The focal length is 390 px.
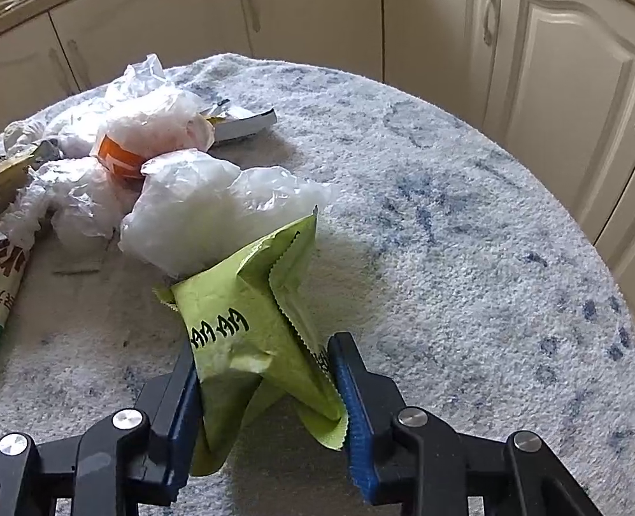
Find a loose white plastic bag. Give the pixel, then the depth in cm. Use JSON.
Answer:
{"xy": [205, 206], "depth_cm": 12.8}

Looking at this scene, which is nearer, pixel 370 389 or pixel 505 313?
pixel 370 389

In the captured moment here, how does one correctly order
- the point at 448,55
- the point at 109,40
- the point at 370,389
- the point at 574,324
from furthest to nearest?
the point at 448,55
the point at 109,40
the point at 574,324
the point at 370,389

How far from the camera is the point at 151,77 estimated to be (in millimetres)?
189

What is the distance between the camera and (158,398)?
0.083 m

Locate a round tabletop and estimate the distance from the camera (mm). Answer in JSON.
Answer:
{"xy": [465, 237], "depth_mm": 160}

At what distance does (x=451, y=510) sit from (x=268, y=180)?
0.389 ft

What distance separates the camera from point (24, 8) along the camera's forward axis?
1.614 ft

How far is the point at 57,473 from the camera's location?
0.058 meters

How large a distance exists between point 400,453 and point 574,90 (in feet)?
2.654

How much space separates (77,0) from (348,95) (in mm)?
707

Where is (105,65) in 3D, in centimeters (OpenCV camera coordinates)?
(-44.4, -41.4, 68.0)

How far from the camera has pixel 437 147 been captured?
200mm

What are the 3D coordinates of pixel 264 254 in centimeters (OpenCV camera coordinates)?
(-1.4, -0.1, 10.6)

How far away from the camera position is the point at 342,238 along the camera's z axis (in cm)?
16.4

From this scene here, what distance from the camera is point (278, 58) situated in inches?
35.15

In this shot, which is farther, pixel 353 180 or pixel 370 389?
pixel 353 180

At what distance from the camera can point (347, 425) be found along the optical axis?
3.54 inches

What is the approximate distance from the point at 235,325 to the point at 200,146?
0.314 feet
